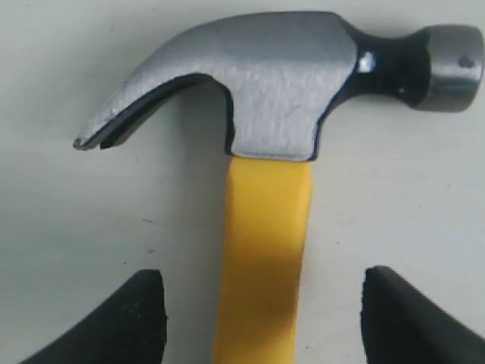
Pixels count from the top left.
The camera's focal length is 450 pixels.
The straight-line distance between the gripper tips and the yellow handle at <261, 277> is 0.3 inches.
